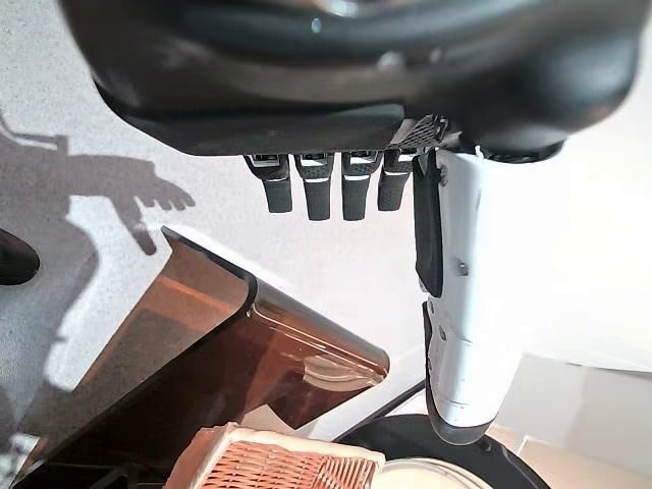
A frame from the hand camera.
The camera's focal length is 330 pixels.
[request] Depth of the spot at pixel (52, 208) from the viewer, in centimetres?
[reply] Seen from the camera, the spot at pixel (52, 208) lies at a depth of 46.3 cm.
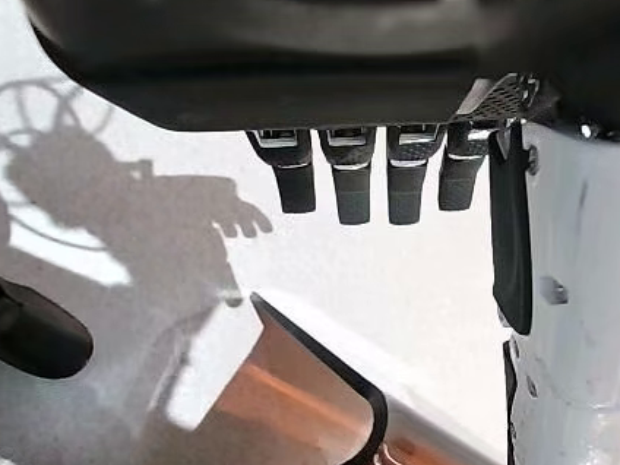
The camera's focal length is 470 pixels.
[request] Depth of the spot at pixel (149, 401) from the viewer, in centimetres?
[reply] Seen from the camera, the spot at pixel (149, 401) lies at a depth of 53.8 cm.
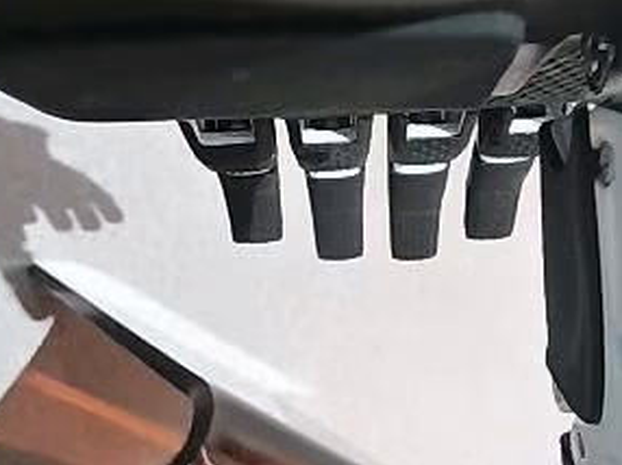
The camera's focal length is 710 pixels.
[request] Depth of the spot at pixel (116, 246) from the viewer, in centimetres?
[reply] Seen from the camera, the spot at pixel (116, 246) lies at a depth of 62.0 cm.
